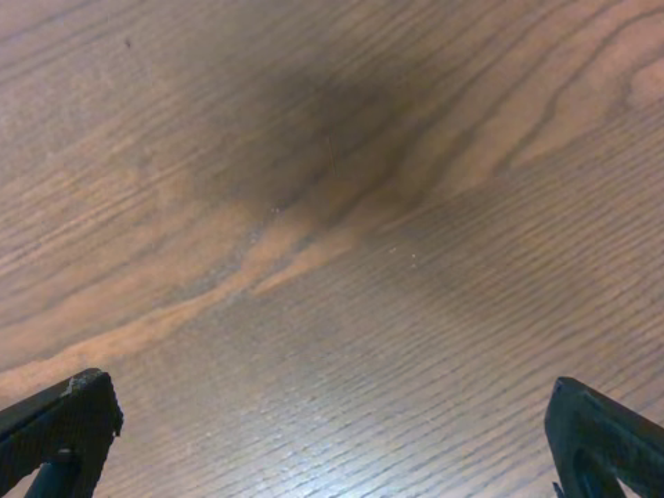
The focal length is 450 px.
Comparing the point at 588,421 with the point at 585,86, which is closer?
the point at 588,421

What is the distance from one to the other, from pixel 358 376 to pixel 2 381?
20.2cm

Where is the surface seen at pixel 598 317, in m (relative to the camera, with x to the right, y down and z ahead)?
(0.130, 0.033, 0.220)

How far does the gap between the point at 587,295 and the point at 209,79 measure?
0.778 ft

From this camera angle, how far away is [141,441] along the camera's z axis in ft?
0.774

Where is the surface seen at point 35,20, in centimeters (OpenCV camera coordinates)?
(-19.2, -14.9, 28.5)

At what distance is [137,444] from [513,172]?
0.805ft

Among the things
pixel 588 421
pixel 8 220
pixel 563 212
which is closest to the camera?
pixel 588 421

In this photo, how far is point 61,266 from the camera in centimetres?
25.6

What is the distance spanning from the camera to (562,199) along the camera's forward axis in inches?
9.05

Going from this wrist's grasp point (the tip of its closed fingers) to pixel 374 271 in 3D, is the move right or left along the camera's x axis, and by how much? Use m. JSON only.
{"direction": "right", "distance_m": 0.024}

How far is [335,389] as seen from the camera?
229mm

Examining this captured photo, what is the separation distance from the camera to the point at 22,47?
0.283m

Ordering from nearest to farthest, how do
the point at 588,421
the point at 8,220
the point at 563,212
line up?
the point at 588,421 < the point at 563,212 < the point at 8,220

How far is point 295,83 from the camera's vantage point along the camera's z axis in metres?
0.257

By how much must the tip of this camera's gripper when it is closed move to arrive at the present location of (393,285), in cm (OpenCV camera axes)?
(3.3, -1.6, 13.9)

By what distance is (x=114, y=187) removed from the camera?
0.853 feet

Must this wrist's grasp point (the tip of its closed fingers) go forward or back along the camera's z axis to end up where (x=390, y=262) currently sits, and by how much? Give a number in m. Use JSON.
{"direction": "forward", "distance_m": 0.140}

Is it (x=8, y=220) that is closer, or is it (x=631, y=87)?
(x=631, y=87)

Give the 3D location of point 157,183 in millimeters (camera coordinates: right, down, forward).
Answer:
(-101, -38, 257)

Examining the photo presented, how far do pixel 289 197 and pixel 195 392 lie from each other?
0.380 ft

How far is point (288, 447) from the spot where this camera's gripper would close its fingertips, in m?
0.149

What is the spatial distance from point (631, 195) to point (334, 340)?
167 millimetres

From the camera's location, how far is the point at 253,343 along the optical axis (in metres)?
0.237

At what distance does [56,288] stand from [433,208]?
0.218 m

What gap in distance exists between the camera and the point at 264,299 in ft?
0.787
